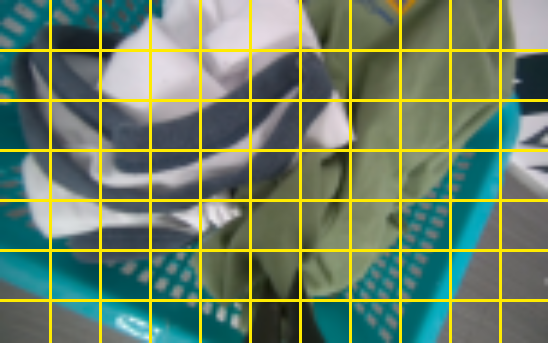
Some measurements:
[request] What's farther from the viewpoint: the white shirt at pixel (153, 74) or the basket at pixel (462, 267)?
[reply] the basket
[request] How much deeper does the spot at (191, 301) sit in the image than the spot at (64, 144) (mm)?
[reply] 42 millimeters
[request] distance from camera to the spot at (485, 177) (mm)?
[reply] 153 millimeters
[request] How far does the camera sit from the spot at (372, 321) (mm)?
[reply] 168 millimeters
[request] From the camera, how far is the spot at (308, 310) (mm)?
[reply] 66 millimeters
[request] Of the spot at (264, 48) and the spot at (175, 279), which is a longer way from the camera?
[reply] the spot at (175, 279)
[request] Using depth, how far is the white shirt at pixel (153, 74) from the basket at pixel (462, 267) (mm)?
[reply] 235 millimeters
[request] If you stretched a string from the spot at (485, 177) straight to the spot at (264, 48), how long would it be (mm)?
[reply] 195 millimeters
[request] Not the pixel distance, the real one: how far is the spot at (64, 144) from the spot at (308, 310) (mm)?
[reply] 111 millimeters
